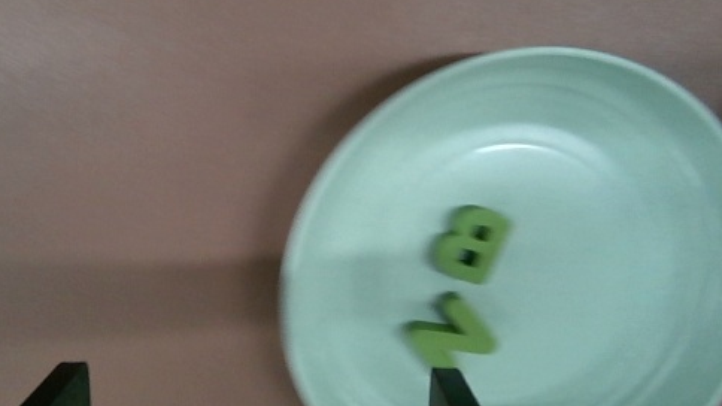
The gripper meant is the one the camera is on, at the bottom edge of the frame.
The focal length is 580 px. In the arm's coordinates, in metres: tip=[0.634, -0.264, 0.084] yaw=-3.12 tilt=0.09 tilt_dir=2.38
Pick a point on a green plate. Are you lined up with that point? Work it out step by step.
Green plate: at (622, 296)
Where the gripper would land: (260, 289)
Error right in the image ~ 0.160 m
Error up in the image ~ -0.008 m
Image right, in the arm's axes = (cos(yaw), sin(yaw)) = (cos(-3.12), sin(-3.12)) = (-1.000, -0.022)
Image up, in the arm's axes = (-sin(yaw), cos(yaw)) = (0.022, -1.000)
Move = error right * image right + error up * image up = 0.160 * (-1.000, -0.022) + (-0.008) * (0.022, -1.000) = (-0.160, 0.004) m
Goal = tip + move = (0.634, -0.264) + (-0.160, 0.004) = (0.474, -0.260) m
Distance to move = sqrt((-0.160)**2 + 0.004**2) = 0.160 m
Lined up (within 0.02 m)? 0.160 >= 0.02, so no
